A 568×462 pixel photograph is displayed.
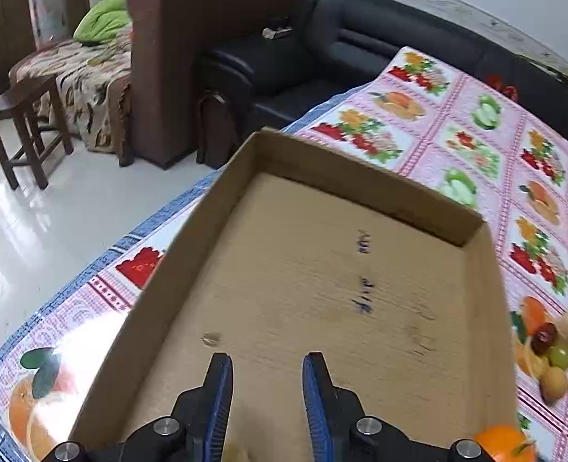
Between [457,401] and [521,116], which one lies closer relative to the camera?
[457,401]

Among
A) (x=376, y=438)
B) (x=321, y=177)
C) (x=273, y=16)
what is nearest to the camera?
(x=376, y=438)

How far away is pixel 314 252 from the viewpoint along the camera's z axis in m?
0.228

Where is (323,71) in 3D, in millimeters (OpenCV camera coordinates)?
(188, -741, 1422)

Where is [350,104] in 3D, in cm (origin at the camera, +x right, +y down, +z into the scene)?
(8.6, -16.5, 40.8)

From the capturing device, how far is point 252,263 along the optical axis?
212mm

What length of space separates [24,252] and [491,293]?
149.0cm

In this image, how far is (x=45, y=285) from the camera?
994mm

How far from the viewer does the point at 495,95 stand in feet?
1.521

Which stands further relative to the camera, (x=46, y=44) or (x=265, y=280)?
(x=46, y=44)

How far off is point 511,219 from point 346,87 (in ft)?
4.146

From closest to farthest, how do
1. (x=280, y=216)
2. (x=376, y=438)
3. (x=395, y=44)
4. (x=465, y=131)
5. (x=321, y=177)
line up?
(x=376, y=438) < (x=280, y=216) < (x=321, y=177) < (x=465, y=131) < (x=395, y=44)

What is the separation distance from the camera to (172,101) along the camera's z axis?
1248 millimetres

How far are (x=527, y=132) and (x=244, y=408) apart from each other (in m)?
0.579

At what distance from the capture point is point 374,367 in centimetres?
17.6

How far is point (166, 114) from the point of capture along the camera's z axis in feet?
4.160

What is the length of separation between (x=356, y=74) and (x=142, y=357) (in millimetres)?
1477

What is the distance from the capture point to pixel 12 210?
1219mm

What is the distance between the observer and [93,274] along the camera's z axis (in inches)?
7.61

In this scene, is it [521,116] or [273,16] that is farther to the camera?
[273,16]

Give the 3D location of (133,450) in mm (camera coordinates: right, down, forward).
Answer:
(-36, 51, 61)

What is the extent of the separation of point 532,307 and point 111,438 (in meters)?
0.339

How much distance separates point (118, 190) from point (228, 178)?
1344 millimetres
